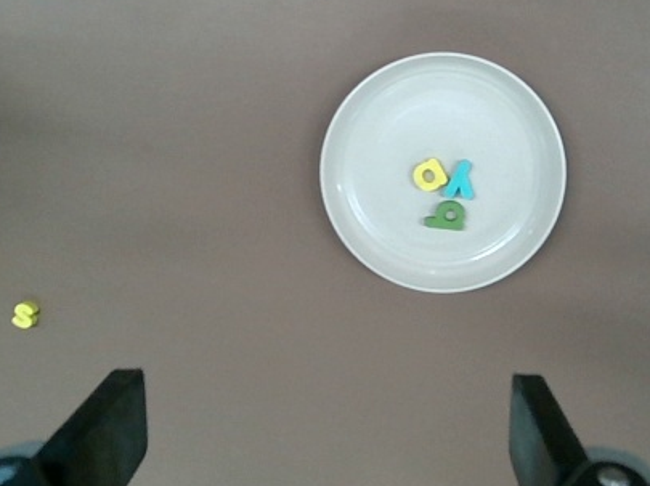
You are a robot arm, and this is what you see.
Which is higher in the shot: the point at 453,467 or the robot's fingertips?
the robot's fingertips
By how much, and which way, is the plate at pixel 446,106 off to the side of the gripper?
7.3 cm to the right
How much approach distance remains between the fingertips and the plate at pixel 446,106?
~35.8 cm
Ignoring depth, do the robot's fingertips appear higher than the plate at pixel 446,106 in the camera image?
no
